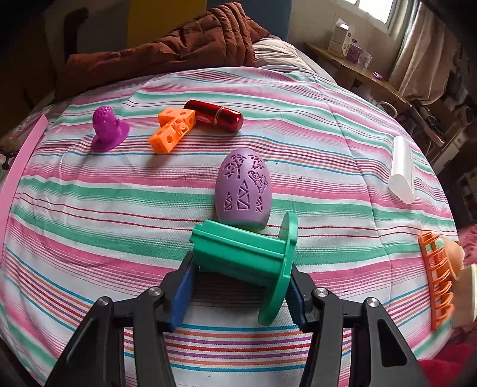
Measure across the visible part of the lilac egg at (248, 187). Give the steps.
Real size ≈ 4.1 cm
Edge pixels: (215, 185), (271, 190)
Size in pixels = √((271 - 215)² + (190 - 185)²) = 56 px
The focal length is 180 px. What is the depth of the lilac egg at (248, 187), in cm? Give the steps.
Depth = focal length · real size / size in pixels = 180 · 4.1 / 56 = 13.2 cm
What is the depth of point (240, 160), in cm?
14.0
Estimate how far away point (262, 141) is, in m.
0.187
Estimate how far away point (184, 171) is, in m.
0.161
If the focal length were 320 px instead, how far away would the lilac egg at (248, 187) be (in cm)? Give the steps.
Depth = focal length · real size / size in pixels = 320 · 4.1 / 56 = 23.4 cm
